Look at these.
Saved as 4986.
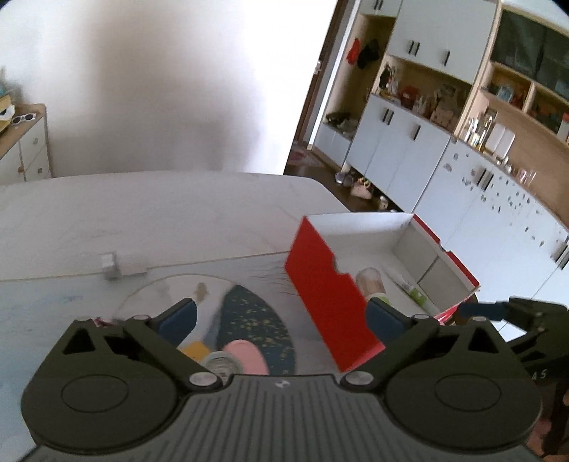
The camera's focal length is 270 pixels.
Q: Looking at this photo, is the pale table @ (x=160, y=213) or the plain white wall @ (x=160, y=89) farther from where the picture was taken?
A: The plain white wall.
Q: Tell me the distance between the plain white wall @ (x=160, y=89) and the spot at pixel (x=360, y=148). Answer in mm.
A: 2019 mm.
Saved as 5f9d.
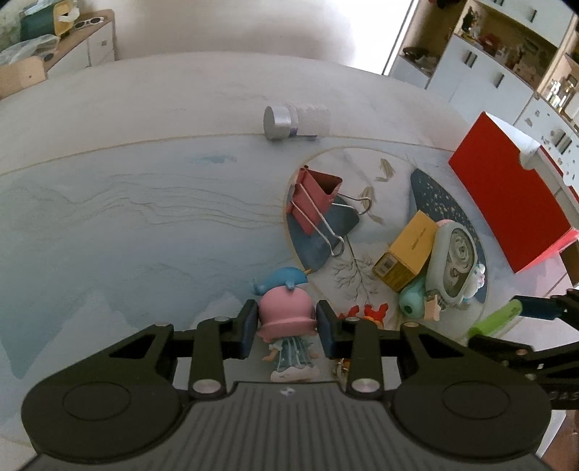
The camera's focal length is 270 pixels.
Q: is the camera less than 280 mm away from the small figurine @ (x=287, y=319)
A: Yes.
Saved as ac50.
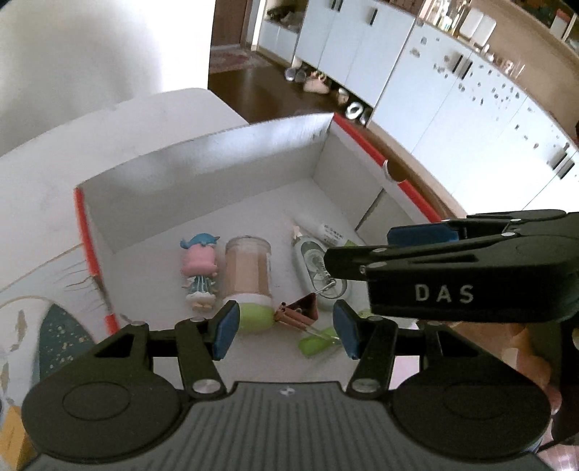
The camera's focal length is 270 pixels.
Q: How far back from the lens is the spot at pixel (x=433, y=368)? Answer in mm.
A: 61 mm.
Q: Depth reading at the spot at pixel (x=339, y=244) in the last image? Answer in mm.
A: 290 mm.
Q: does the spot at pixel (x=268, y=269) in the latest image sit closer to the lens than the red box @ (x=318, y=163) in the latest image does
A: Yes.
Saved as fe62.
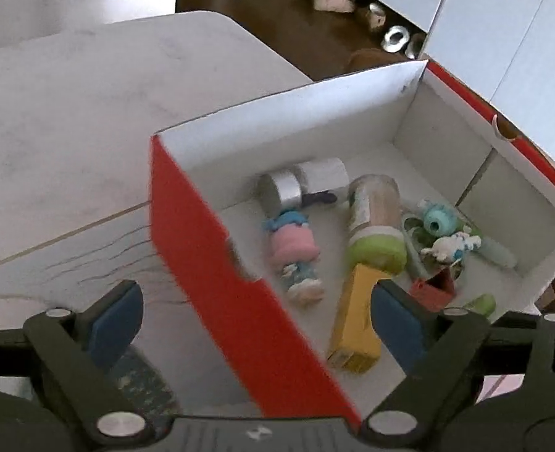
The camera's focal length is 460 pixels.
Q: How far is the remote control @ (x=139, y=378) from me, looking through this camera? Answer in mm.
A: 279 mm.
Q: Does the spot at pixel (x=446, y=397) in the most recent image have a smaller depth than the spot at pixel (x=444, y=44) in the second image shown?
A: Yes.
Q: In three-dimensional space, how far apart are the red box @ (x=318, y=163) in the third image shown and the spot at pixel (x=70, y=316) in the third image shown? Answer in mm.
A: 337 mm.
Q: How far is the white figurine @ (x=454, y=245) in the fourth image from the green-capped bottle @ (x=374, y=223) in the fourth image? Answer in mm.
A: 72 mm.
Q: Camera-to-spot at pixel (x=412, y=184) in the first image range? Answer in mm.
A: 1969 mm.
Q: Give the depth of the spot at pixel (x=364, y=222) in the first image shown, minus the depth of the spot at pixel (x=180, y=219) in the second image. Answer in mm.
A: 243 mm.
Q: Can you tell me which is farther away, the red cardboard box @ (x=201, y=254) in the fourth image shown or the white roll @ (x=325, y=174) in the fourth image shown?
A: The white roll.
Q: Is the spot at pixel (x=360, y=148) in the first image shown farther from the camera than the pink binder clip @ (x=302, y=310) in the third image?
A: Yes.
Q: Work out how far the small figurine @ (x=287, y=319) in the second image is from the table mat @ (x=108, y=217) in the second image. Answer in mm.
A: 165 mm.
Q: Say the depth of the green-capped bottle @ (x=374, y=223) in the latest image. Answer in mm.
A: 343 mm.
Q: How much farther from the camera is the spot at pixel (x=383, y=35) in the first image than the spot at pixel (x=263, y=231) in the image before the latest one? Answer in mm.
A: 1856 mm.
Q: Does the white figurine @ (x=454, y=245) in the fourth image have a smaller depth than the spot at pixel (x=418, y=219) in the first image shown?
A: Yes.
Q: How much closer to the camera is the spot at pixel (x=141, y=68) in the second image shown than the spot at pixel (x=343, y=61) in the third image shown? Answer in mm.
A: 1346 mm.
